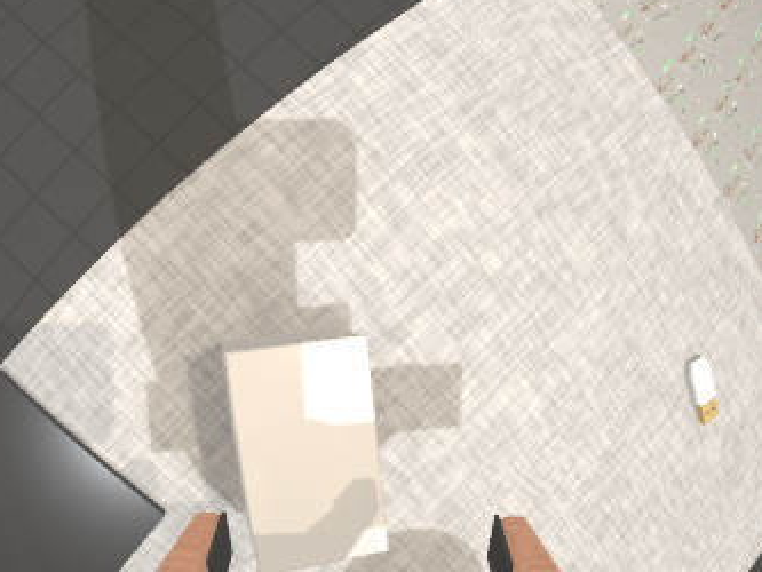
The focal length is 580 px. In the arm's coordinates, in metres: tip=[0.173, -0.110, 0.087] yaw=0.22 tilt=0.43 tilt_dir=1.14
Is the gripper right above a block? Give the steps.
Block: at (305, 447)
Where the gripper would land: (313, 470)
Gap right in the image ≈ -0.002 m
Gap up in the image ≈ 0.007 m
Image right, in the arm's axes = (cos(yaw), sin(yaw)) = (cos(0.22), sin(0.22)) = (0.976, 0.218)
Image up, in the arm's axes = (-sin(yaw), cos(yaw)) = (-0.218, 0.976)
Move = gap right × image right + gap up × image up = -0.002 × (0.976, 0.218) + 0.007 × (-0.218, 0.976) = (-0.003, 0.006) m
Goal = tip + move = (0.173, -0.110) + (-0.003, 0.006) = (0.170, -0.104) m
Length of the move = √((-0.003)² + 0.006²) = 0.007 m
Lined up (within 0.02 m)? 0.007 < 0.02, so yes
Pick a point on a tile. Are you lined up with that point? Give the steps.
Tile: at (26, 513)
Where the gripper would land: (313, 470)
Gap right in the image ≈ -0.100 m
Gap up in the image ≈ -0.028 m
Image right, in the arm's axes = (cos(yaw), sin(yaw)) = (cos(0.22), sin(0.22)) = (0.976, 0.218)
Image up, in the arm's axes = (-sin(yaw), cos(yaw)) = (-0.218, 0.976)
Move = gap right × image right + gap up × image up = -0.100 × (0.976, 0.218) + (-0.028) × (-0.218, 0.976) = (-0.091, -0.049) m
Goal = tip + move = (0.173, -0.110) + (-0.091, -0.049) = (0.082, -0.159) m
Length of the move = √((-0.091)² + (-0.049)²) = 0.103 m
Lined up (within 0.02 m)? 0.103 ≥ 0.02, so no
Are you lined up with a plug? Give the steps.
Plug: at (701, 387)
Where the gripper would land: (313, 470)
Gap right in the image ≈ 0.205 m
Gap up in the image ≈ 0.010 m
Image right, in the arm's axes = (cos(yaw), sin(yaw)) = (cos(0.22), sin(0.22)) = (0.976, 0.218)
Image up, in the arm's axes = (-sin(yaw), cos(yaw)) = (-0.218, 0.976)
Move = gap right × image right + gap up × image up = 0.205 × (0.976, 0.218) + 0.010 × (-0.218, 0.976) = (0.198, 0.054) m
Goal = tip + move = (0.173, -0.110) + (0.198, 0.054) = (0.371, -0.056) m
Length of the move = √(0.198² + 0.054²) = 0.205 m
Lined up (within 0.02 m)? 0.205 ≥ 0.02, so no
